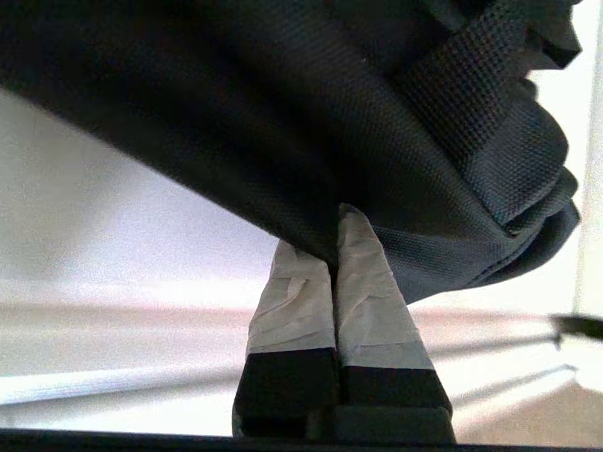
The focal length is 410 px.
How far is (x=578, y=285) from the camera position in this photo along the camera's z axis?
0.522 m

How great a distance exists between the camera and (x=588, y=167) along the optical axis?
0.550 meters

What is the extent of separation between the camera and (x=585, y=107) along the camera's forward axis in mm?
540

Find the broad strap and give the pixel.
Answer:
[472, 95]

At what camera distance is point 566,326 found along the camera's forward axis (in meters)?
0.504

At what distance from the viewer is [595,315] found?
51.5 cm

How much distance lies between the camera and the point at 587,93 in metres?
0.542
